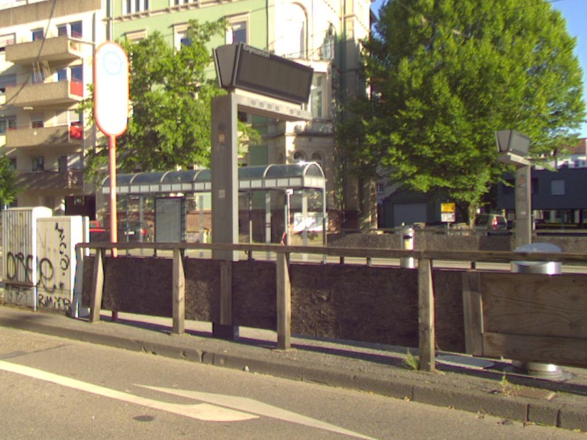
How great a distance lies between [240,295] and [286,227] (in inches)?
531

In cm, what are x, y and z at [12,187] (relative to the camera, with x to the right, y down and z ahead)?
(-1700, -189, 3733)

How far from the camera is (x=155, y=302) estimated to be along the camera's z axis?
7.54 metres

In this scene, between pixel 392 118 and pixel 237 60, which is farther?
pixel 392 118

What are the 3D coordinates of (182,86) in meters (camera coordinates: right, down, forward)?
(-5.64, -6.62, 32.50)

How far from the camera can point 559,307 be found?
5334mm

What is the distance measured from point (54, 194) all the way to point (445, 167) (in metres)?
23.8

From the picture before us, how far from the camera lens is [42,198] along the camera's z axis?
40.7m

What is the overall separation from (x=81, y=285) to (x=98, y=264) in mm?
606

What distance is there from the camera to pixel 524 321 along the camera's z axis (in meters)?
5.47

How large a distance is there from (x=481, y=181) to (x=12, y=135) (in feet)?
91.7

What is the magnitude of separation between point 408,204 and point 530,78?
19844mm

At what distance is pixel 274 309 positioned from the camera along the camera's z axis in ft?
21.9

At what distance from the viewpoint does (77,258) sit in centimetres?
843

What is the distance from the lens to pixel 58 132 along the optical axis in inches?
1520

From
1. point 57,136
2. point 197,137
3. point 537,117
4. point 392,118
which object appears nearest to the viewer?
point 197,137

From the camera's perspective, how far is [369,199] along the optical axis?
1656 inches

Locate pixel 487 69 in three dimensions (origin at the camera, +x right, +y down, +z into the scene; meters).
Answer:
(8.12, -6.25, 29.62)

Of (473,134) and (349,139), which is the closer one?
(473,134)

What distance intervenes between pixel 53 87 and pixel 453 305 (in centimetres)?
3767

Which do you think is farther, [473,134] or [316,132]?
[316,132]

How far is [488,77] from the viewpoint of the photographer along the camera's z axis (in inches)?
1172

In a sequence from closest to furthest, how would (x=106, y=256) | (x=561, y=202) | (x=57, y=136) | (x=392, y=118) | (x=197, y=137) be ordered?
(x=106, y=256), (x=197, y=137), (x=392, y=118), (x=57, y=136), (x=561, y=202)
